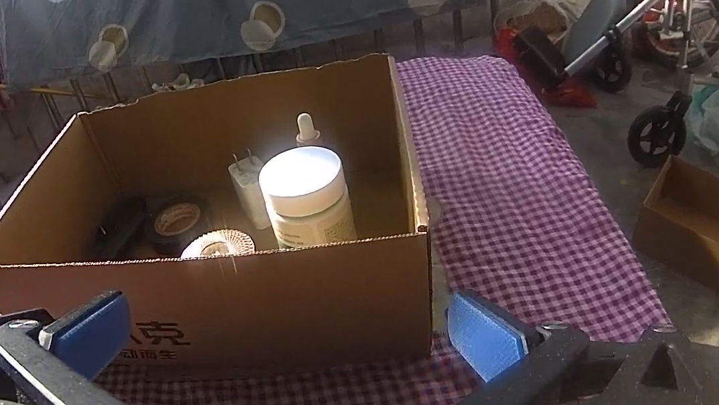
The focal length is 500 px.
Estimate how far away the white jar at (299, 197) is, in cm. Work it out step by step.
Actual size ≈ 4.8 cm
Endpoints: (265, 204), (346, 189)
Size in pixels = √((346 - 265)² + (204 - 189)²) = 82 px
Distance = focal length × actual size / size in pixels = 500 × 4.8 / 82 = 29.3 cm
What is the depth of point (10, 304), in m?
0.29
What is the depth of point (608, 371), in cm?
7.1
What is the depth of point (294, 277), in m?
0.25
